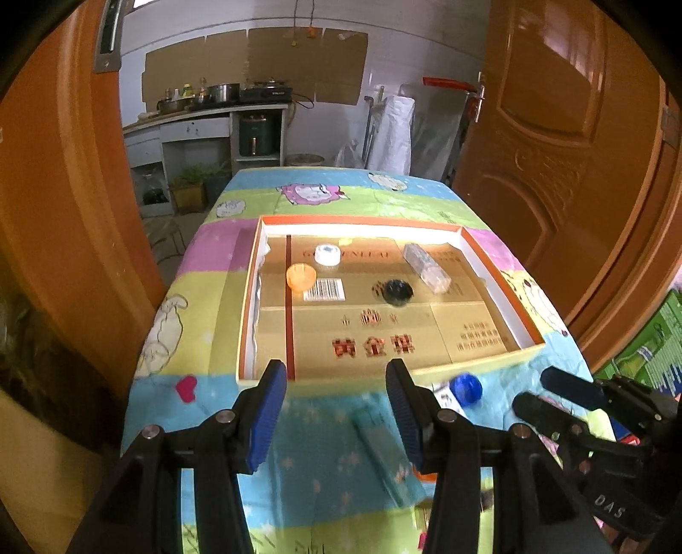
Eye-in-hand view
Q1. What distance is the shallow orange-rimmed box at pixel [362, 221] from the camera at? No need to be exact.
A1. 34 centimeters

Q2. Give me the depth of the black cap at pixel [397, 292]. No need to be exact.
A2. 27 centimeters

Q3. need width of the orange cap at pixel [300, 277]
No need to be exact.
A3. 3 centimeters

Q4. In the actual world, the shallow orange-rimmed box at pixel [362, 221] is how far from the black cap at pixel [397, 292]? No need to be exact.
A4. 13 centimeters

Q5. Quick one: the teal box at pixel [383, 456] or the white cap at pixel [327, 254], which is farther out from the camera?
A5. the white cap

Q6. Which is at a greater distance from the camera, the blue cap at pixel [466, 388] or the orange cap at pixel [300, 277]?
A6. the orange cap

